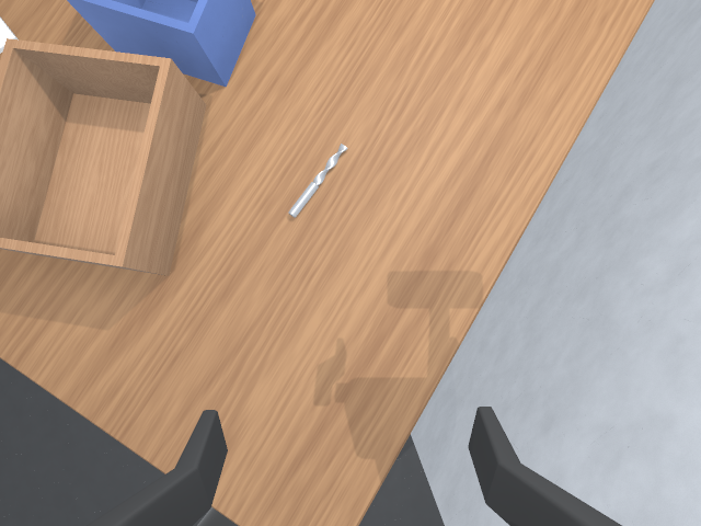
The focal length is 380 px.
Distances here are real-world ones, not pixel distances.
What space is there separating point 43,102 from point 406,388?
38.8cm

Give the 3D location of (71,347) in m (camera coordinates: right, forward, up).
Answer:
(-0.237, 0.324, -0.072)

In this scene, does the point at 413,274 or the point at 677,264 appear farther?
the point at 677,264

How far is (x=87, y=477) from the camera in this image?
121.1 centimetres

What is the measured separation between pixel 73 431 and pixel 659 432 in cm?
152.2

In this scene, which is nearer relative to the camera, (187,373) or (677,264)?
(187,373)

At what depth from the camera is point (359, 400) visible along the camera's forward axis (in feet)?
1.014

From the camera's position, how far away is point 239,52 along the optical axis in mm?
352

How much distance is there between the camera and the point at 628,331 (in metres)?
0.422

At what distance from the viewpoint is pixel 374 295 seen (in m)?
0.320

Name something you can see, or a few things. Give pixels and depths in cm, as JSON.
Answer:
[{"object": "bin", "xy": [93, 153], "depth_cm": 34.4}]

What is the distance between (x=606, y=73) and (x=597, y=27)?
4.5 cm

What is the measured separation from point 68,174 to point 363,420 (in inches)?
13.19

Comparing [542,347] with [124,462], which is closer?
[542,347]

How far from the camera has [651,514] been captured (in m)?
0.285

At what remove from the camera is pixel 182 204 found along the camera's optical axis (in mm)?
333

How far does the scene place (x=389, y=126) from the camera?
339 millimetres

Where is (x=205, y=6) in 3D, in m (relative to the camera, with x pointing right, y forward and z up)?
(-0.109, 0.286, 0.193)
